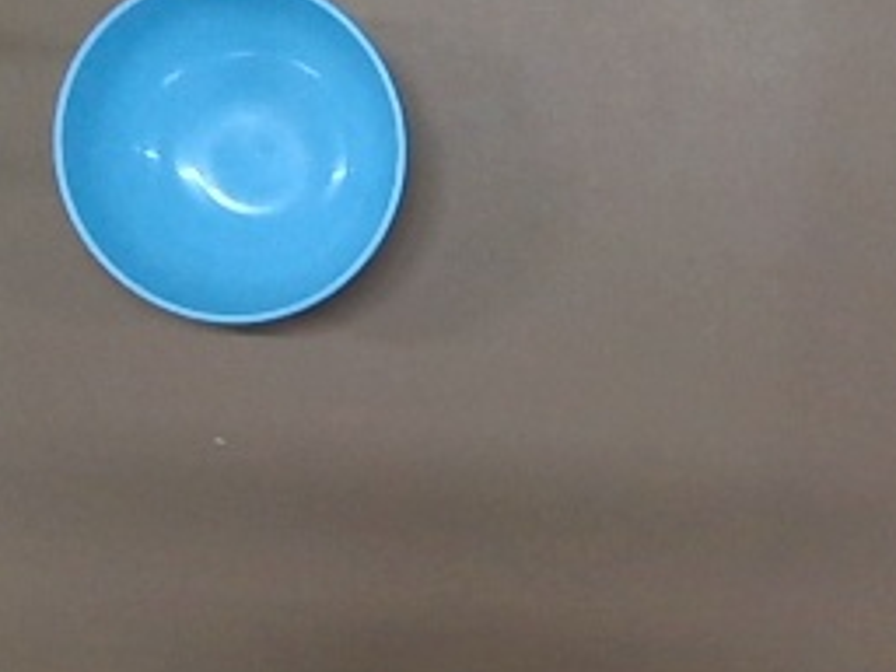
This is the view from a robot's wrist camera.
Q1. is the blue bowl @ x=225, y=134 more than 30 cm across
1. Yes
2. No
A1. 2

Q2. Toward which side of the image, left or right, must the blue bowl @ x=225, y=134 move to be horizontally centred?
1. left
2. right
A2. 2

